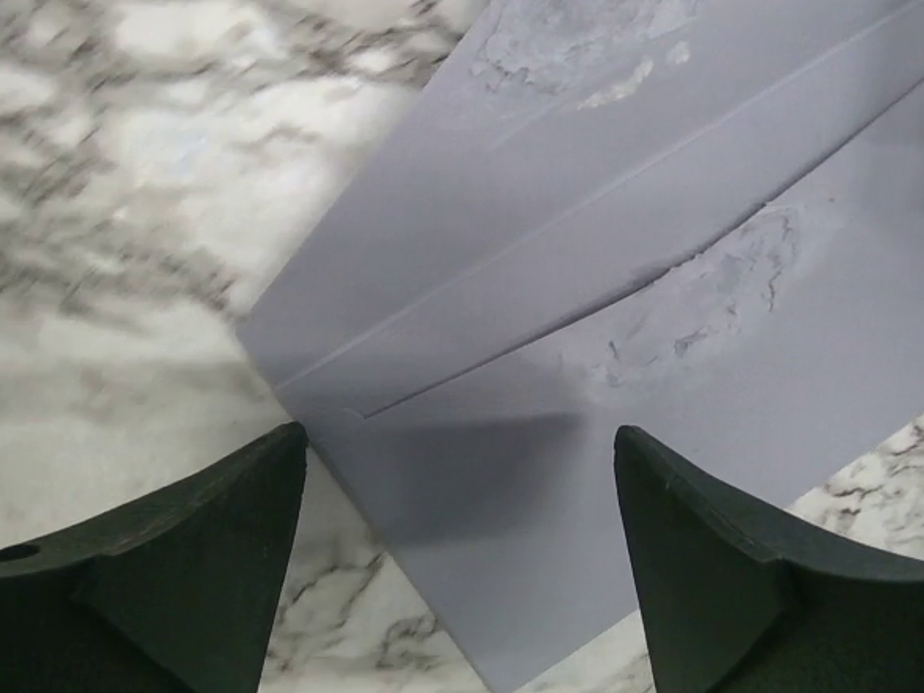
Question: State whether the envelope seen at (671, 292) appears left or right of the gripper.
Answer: right

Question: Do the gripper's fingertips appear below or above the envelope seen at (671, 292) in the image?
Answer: below

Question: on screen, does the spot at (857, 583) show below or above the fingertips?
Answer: below

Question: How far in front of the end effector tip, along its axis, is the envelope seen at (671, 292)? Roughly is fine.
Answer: 0.04 m

